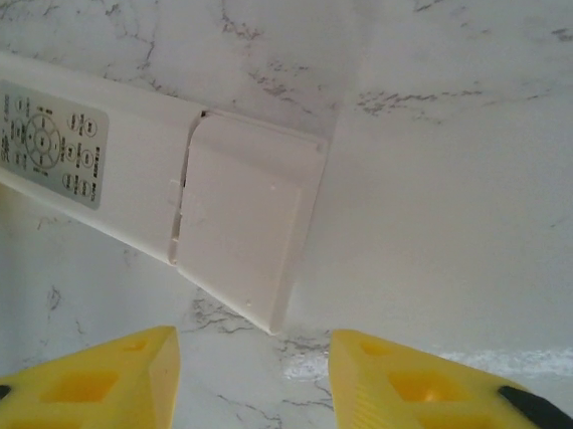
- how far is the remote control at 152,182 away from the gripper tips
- around 6.3 cm
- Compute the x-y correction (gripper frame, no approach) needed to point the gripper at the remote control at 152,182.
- left by 3.3 cm / up by 2.2 cm
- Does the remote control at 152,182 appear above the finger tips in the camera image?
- yes
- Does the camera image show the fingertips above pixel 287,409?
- yes
